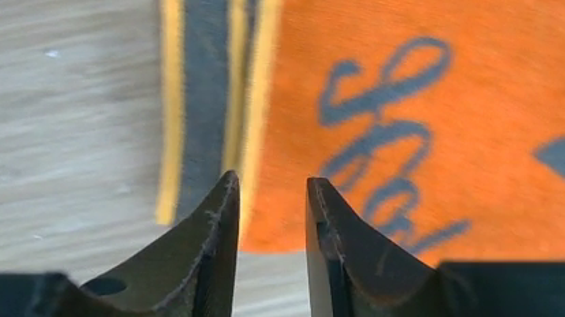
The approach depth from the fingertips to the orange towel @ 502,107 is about 6.0 cm.
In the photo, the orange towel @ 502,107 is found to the right of the gripper.
